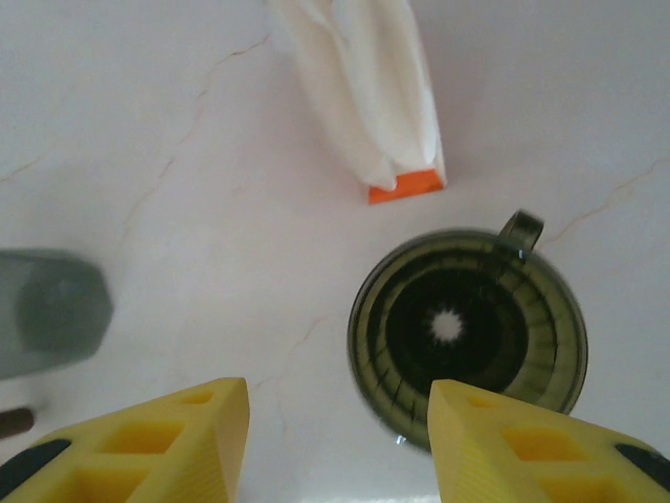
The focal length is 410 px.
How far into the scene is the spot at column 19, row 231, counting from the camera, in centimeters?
~33.6 cm
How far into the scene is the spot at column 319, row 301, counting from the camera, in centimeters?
~28.5 cm
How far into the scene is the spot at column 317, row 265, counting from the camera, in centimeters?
~28.7 cm
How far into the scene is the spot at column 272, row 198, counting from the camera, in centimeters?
~29.7 cm
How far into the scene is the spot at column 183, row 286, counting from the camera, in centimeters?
~30.5 cm
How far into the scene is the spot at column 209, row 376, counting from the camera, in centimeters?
~29.5 cm
